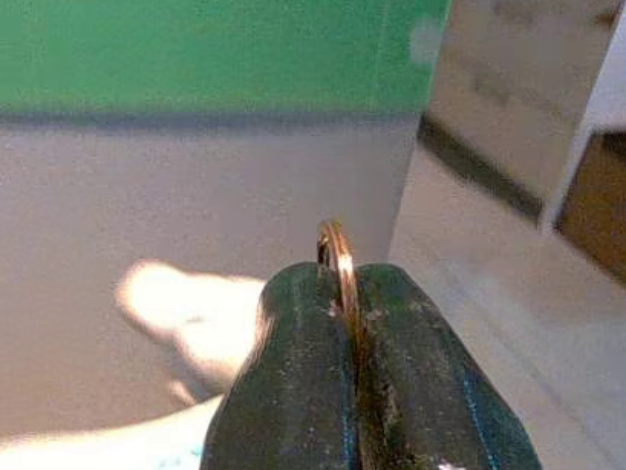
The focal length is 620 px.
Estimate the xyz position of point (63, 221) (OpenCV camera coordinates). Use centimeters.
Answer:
(-26.8, -1.4, 65.5)

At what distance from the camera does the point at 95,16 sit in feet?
1.838

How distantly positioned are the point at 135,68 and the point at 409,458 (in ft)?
1.948

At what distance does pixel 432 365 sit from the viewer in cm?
6.7

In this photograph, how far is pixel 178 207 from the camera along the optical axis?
0.689 m

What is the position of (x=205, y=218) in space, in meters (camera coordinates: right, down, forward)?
(-0.123, -0.018, 0.706)

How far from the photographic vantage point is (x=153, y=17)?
577 millimetres

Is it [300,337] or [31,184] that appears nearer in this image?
[300,337]

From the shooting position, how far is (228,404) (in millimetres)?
66

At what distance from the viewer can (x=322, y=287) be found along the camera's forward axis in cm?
8.3

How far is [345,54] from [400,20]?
6.7cm

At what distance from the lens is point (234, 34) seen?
1.996 ft

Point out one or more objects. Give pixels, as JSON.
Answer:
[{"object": "thin gold key ring", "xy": [335, 247]}]

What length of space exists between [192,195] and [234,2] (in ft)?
0.689

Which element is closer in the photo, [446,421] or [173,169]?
[446,421]

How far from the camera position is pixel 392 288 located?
82 mm
